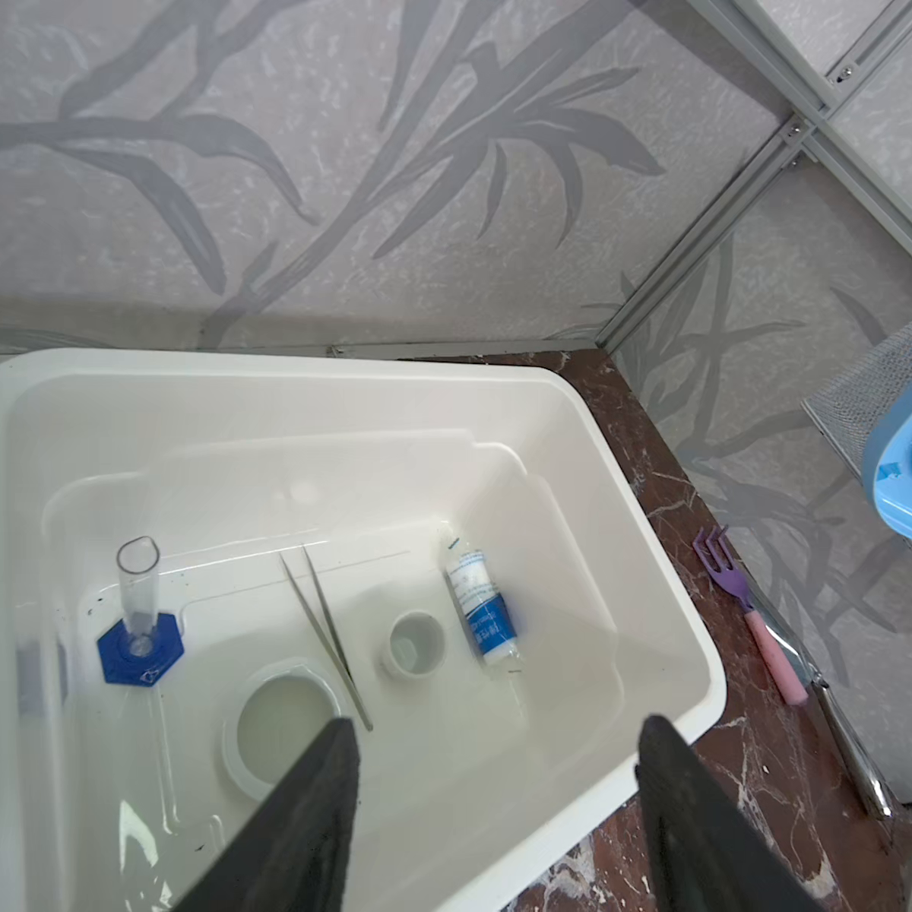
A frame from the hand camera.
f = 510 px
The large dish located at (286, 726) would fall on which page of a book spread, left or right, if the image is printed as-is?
Left.
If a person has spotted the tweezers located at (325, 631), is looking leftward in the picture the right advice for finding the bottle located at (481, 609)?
No.
